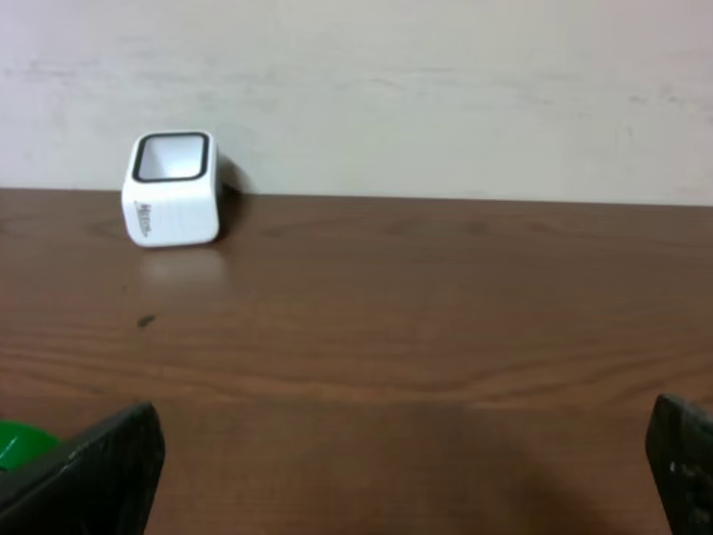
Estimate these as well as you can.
Query: Report the depth value at pixel 378,477. Use inches. Just the number.
Result: 10.6
Query: Where along the depth axis is the scanner at 174,189, counting from the camera in inches? Just the number.
Result: 19.1
Query: Which one is more distant from the lens: pixel 79,78 or pixel 673,442?
Result: pixel 79,78
Query: How far from the camera would you say pixel 9,79 is in inches? Just the number.
Result: 23.0
Query: Of pixel 333,424 and pixel 443,326, which has the smaller depth?
Result: pixel 333,424
Query: Tell me the distance between pixel 378,477 and the scanner at 174,189. Use inches. Just the number.
Result: 13.6
Query: How far do you reckon pixel 673,442 is from pixel 443,326 in inches? Just the number.
Result: 11.9
Query: From the camera, how far is pixel 643,286 in inches? Just the number.
Result: 16.7
